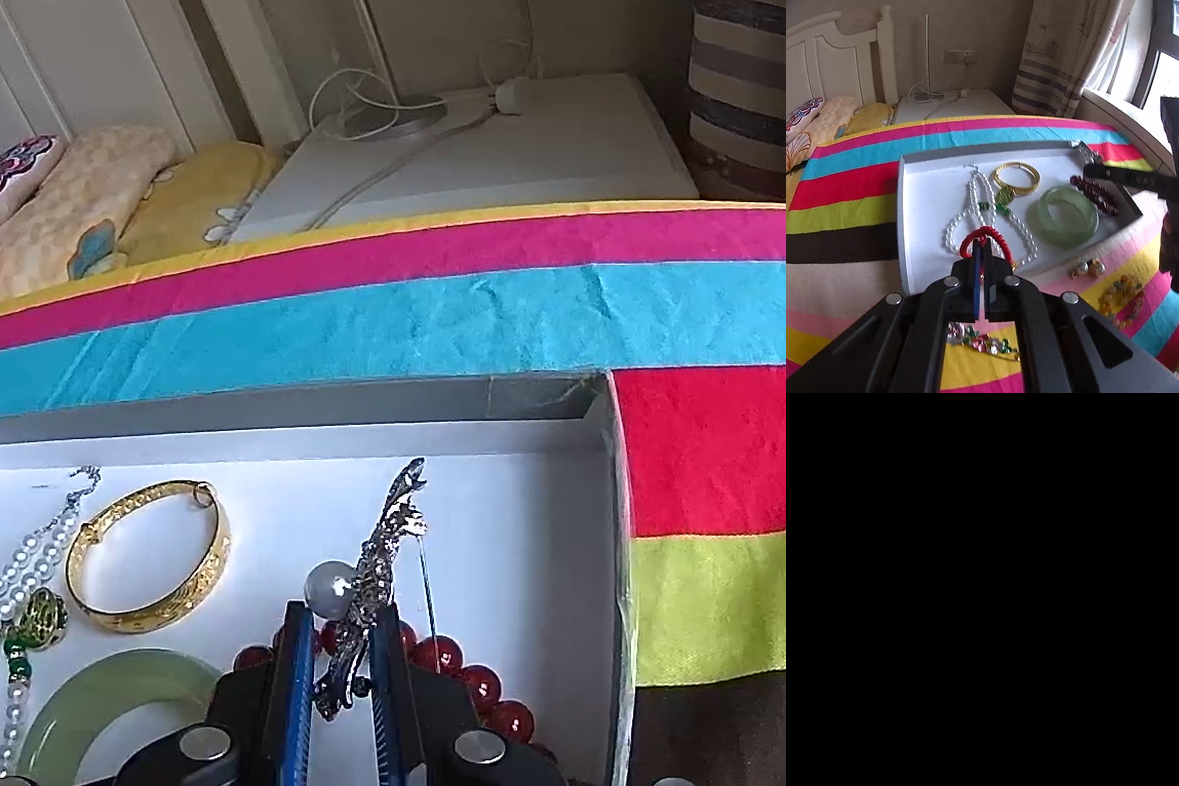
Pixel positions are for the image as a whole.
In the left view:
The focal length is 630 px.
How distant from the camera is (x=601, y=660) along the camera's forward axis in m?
0.134

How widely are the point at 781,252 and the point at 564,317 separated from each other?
0.360 feet

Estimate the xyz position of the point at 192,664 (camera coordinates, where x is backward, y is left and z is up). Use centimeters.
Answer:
(-15.0, 5.2, -7.1)

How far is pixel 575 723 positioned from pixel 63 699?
13.7 centimetres

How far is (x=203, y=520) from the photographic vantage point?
0.201 meters

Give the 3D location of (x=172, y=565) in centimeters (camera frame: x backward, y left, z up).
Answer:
(-19.1, 7.1, -5.5)

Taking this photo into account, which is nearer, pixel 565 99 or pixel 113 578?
pixel 113 578

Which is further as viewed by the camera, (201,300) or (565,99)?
(565,99)

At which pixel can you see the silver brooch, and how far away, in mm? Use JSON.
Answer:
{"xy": [373, 582], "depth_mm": 114}

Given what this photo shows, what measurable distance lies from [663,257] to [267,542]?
19.5cm

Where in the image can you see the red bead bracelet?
(481, 689)

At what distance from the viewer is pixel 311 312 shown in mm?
279

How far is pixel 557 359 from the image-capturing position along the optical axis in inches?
8.67

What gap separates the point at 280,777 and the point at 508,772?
0.030 m

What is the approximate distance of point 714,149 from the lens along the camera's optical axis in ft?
1.951

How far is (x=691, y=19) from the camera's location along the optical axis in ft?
2.477

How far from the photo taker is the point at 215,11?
83.1 centimetres

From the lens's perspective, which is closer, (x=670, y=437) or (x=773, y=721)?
(x=773, y=721)

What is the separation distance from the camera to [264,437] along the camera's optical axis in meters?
0.205
